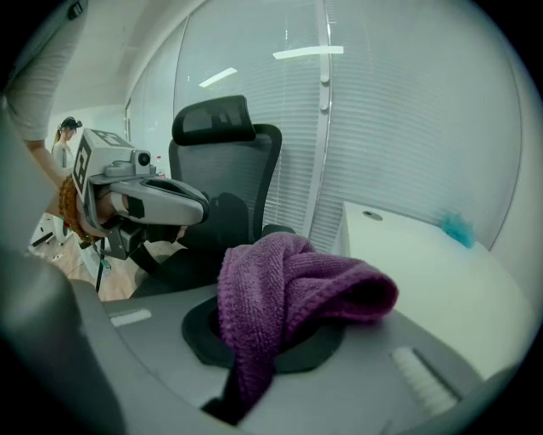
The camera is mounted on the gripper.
Seen from the camera, the spot at (237, 104) lies at a depth of thirty-four centimetres.
The spot at (253, 158) has a depth from the camera of forty-four centimetres.
The scene depth at the spot at (375, 148) is thirty-four centimetres.
The estimated depth of the spot at (221, 190) from the camera is forty-six centimetres.
The estimated distance from the spot at (253, 158) to the spot at (237, 104) is twenty centimetres.
The spot at (226, 186) sits forty-six centimetres from the camera.
